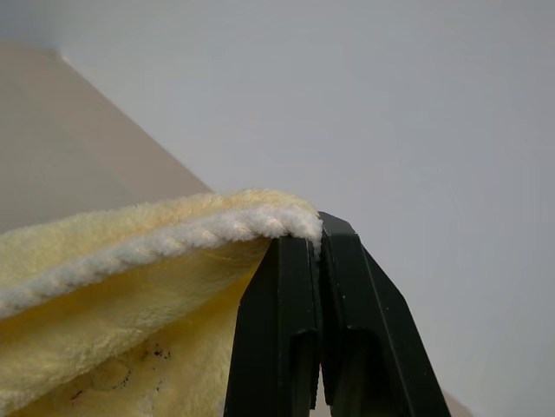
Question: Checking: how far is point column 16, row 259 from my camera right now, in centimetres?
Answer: About 8.5cm

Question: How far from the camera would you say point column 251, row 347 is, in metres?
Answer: About 0.061m

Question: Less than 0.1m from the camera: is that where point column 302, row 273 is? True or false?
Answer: True

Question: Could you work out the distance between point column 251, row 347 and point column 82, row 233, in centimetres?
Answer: About 5.2cm

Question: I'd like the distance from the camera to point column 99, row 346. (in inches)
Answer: About 4.0in

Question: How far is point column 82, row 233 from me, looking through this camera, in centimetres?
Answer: About 8.4cm

